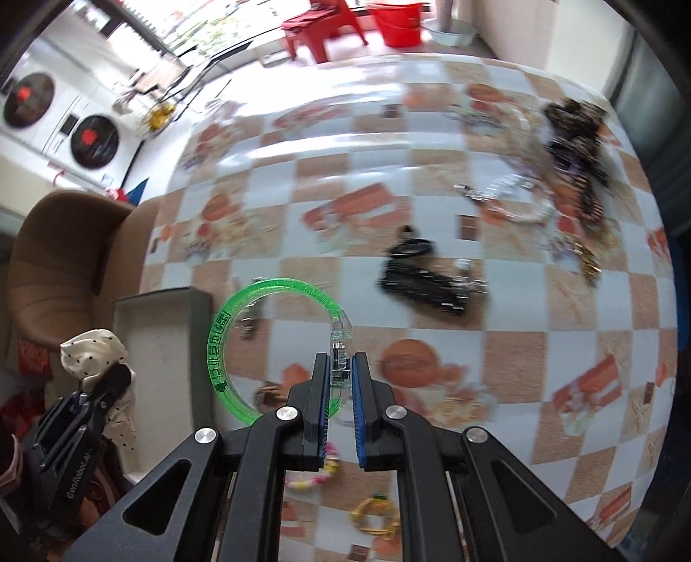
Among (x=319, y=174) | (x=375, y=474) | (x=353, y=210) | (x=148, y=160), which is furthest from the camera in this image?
(x=148, y=160)

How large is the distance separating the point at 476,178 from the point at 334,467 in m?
0.317

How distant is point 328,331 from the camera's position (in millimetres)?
243

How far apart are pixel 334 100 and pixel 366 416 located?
0.375 m

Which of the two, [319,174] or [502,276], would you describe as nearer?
[502,276]

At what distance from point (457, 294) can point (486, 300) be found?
0.099ft

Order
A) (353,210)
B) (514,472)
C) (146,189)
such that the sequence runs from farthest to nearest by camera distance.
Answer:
(146,189), (353,210), (514,472)

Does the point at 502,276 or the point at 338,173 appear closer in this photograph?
the point at 502,276

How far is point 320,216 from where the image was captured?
26.9 centimetres

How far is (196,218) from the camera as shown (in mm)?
327

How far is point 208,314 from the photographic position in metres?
0.279

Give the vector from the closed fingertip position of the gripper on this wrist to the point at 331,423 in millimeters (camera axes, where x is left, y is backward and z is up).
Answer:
(7, -95, -81)

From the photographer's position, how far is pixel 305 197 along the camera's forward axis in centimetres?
27.9

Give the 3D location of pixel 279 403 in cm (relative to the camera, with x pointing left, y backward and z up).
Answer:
(5.8, -24.2, -10.6)

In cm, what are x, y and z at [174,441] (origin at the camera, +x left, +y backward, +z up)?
(21.9, -26.4, -19.4)

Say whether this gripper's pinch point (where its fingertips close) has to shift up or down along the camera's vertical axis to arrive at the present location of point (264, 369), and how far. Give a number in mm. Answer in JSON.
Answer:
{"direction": "down", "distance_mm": 38}

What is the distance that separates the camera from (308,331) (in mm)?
248

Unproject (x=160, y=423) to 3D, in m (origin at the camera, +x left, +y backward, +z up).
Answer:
(0.245, -0.275, -0.177)

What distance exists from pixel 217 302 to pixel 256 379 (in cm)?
10.2

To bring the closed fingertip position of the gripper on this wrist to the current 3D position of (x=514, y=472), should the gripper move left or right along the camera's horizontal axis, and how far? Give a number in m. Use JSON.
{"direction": "right", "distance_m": 0.043}

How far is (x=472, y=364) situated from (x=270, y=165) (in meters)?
0.319

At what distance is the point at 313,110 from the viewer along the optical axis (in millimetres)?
302

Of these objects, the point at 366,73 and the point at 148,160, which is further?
the point at 148,160

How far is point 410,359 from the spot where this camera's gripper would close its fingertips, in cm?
10.9

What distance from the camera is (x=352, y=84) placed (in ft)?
0.954

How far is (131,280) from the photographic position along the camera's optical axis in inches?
21.32

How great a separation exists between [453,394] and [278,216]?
0.254 meters
